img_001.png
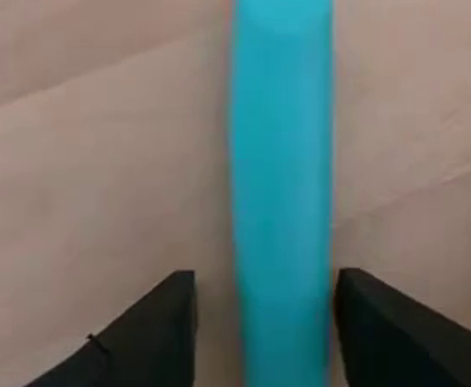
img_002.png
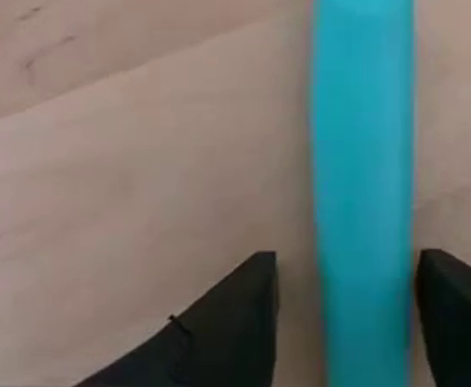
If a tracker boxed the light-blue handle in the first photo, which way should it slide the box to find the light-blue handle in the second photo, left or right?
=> right
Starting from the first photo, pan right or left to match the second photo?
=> left
